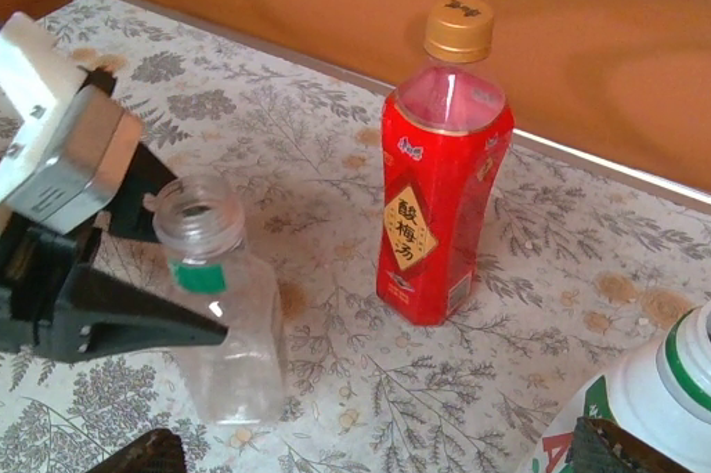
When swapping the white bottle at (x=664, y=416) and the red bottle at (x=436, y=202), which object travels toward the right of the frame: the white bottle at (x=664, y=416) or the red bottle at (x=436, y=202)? the red bottle
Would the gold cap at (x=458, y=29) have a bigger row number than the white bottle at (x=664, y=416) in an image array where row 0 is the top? no
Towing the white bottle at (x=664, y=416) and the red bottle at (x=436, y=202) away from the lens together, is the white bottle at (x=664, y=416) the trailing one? yes
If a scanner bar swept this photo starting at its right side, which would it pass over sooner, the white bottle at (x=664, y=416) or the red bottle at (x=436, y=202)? the white bottle
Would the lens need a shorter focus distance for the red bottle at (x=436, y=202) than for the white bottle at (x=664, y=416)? no
